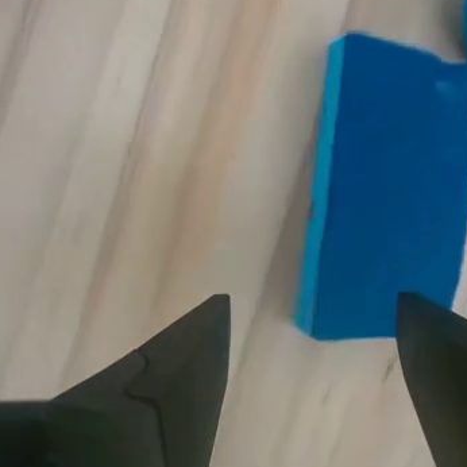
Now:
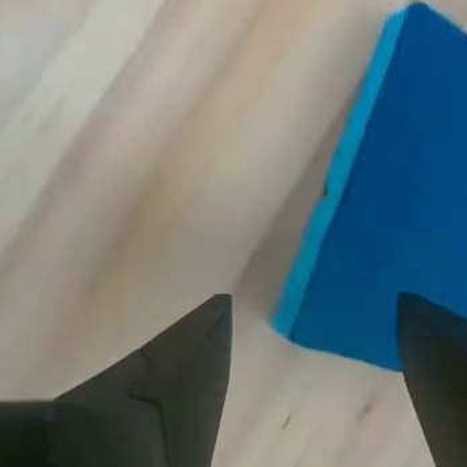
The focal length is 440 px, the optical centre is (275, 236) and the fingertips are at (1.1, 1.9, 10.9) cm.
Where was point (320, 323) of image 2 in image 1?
[333, 318]
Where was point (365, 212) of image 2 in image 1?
[349, 221]
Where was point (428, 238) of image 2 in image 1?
[407, 226]
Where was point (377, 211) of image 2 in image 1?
[359, 217]
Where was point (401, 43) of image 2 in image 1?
[346, 73]
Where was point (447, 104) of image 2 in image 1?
[398, 110]
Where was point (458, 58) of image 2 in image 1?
[398, 69]
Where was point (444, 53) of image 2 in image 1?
[385, 69]
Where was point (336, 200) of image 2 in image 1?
[323, 218]
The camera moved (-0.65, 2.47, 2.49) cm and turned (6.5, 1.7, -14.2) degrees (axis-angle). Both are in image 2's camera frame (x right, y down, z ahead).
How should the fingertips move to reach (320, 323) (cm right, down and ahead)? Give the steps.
In image 1: (333, 318)
Lens distortion: small
With the camera's turn undone = (333, 318) rotated by (-6.5, -1.7, 14.2) degrees = (293, 381)
Disparity in y = 381 - 323 = 58 px
Pixels from centre = 381 - 236 = 145 px
Depth = (focal length * move down - pixels from centre * move ahead) / disparity = (440 * 2.47 - 145 * 2.49) / 58 = (1086.8 - 361.05) / 58 = 725.75 / 58 = 12.5 cm
Right of the camera = (x - centre x) * depth / focal length = (320 - 275) * 12.5 / 440 = 1.3 cm
Down from the camera = (y - centre y) * depth / focal length = (323 - 236) * 12.5 / 440 = 2.5 cm
Offset = (right, down, depth) - fingertips = (1.3, 2.5, 12.5) - (1.1, 1.9, 10.9) = (0.2, 0.6, 1.6) cm
If I closed now, would that point be between the fingertips? maybe
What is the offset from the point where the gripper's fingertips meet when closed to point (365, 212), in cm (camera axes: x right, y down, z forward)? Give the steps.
In image 1: (349, 221)
Lens distortion: small
With the camera's turn undone = (349, 221) rotated by (-6.5, -1.7, 14.2) degrees = (331, 287)
Disparity in y = 287 - 212 = 75 px
Pixels from centre = 287 - 236 = 51 px
Depth = (focal length * move down - pixels from centre * move ahead) / disparity = (440 * 2.47 - 51 * 2.49) / 75 = (1086.8 - 126.99) / 75 = 959.81 / 75 = 12.8 cm
Right of the camera = (x - centre x) * depth / focal length = (365 - 275) * 12.8 / 440 = 2.6 cm
Down from the camera = (y - centre y) * depth / focal length = (212 - 236) * 12.8 / 440 = -0.7 cm
Offset = (right, down, depth) - fingertips = (2.6, -0.7, 12.8) - (1.1, 1.9, 10.9) = (1.5, -2.6, 1.9) cm
If I closed now, would that point be between the fingertips? no
